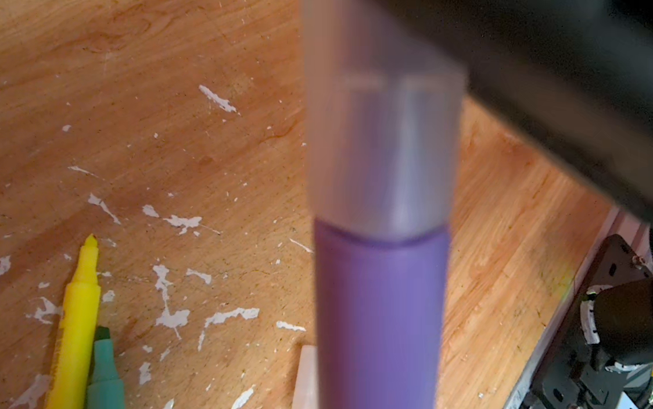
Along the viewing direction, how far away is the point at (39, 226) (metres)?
roughly 0.226 m
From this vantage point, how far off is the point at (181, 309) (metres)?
roughly 0.230 m
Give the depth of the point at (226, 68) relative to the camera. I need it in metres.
roughly 0.306 m
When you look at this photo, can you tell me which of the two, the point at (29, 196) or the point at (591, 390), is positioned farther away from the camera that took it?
the point at (591, 390)
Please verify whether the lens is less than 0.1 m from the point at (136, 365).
no
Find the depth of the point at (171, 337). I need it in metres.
roughly 0.222 m
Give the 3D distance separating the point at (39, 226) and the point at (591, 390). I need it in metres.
roughly 0.394 m
